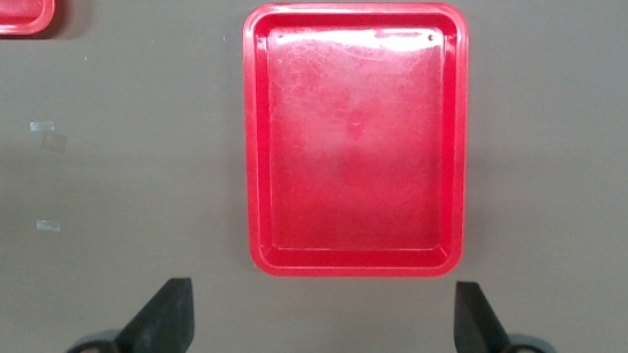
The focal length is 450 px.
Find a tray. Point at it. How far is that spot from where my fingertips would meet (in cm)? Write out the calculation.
Where the fingertips would meet: at (328, 291), depth ≈ 16.4 cm
Tray: at (356, 139), depth ≈ 56.4 cm
Ahead = object depth - fingertip depth = 56.4 - 16.4 = 40.0 cm
Right of the fingertips ≈ 0.9 cm
Down from the fingertips ≈ -4.7 cm
Straight-line distance = sqrt(ahead^2 + right^2 + down^2) = sqrt(40.0^2 + 0.9^2 + (-4.7)^2) = 40.3 cm
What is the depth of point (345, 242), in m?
0.579
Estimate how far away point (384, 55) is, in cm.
55.1
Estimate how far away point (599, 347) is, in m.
0.592
